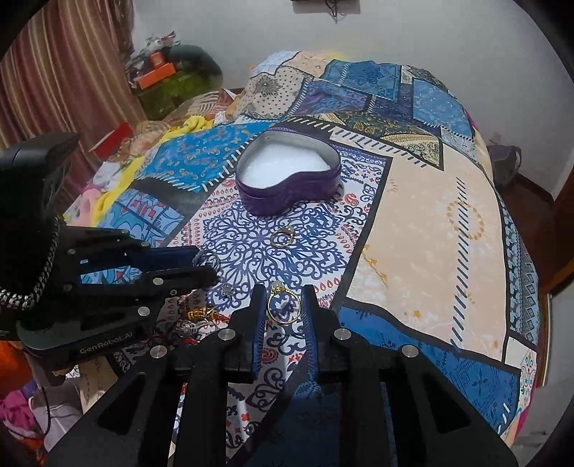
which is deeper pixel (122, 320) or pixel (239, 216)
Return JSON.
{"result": "pixel (239, 216)"}
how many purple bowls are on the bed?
there is one purple bowl.
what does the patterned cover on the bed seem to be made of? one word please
fabric
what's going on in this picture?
a black gripper is reaching over a patchwork-covered bed, with a small ring-like item near its fingertips, a purple bowl further up and a pile of colorful stuff on the left.
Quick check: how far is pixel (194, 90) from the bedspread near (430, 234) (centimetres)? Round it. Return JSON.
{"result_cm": 186}
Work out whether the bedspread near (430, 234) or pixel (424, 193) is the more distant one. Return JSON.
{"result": "pixel (424, 193)"}
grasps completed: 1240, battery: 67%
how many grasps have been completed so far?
1240 grasps
